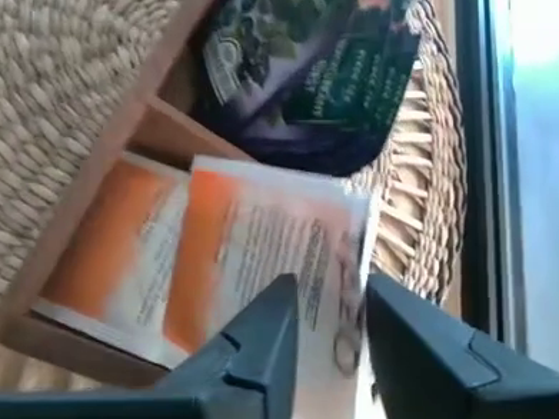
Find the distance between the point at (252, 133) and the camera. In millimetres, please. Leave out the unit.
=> 170
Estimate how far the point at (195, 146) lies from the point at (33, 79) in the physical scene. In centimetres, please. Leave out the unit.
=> 7.7
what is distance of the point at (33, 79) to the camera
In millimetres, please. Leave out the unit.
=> 184
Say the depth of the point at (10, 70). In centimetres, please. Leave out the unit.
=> 18.1
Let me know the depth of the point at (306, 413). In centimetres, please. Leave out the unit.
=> 10.7
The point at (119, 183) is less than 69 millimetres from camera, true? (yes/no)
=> no
